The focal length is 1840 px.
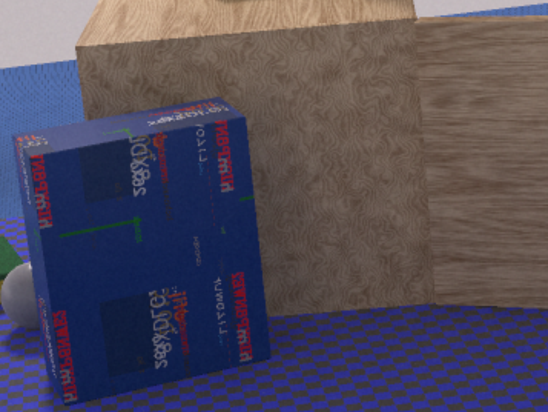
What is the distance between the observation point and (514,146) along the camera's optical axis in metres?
1.395

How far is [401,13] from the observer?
1.416m

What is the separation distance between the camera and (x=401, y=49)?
1.404m

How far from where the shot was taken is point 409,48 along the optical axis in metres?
1.403

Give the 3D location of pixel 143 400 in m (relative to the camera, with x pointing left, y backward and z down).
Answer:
(0.095, -1.354, 0.142)

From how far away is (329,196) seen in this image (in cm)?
144.5

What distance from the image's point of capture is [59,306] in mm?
1333

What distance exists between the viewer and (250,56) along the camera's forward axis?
4.622 feet

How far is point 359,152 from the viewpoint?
4.699 ft

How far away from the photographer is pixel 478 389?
1314 millimetres
